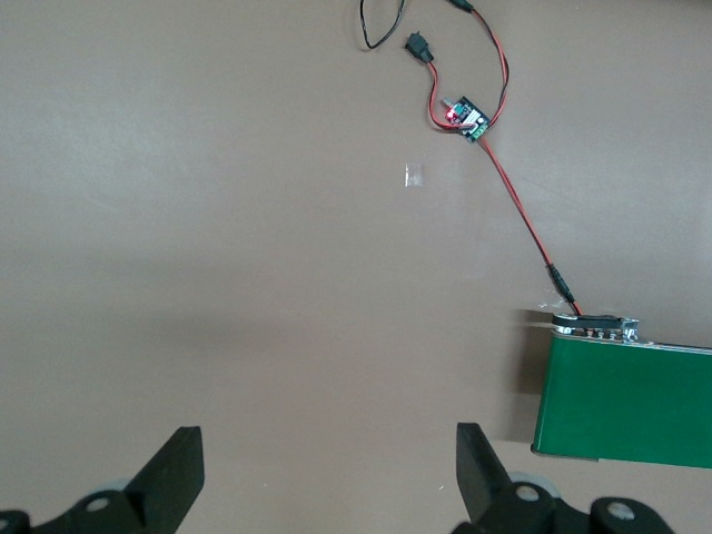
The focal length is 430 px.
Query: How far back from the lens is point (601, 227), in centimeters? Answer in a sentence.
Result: Relative to the camera, point (601, 227) sits at a depth of 57.1 cm.
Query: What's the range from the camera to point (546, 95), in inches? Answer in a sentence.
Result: The depth of point (546, 95) is 21.6 in.
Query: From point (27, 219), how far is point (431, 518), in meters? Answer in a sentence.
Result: From point (27, 219) to point (431, 518) it is 0.684 m.
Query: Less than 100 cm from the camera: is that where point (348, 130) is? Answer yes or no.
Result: Yes
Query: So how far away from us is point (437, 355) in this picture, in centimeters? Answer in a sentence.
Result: From where the picture was taken, point (437, 355) is about 58.8 cm away.
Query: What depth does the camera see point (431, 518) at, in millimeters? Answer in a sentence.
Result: In camera coordinates, point (431, 518) has a depth of 620 mm.
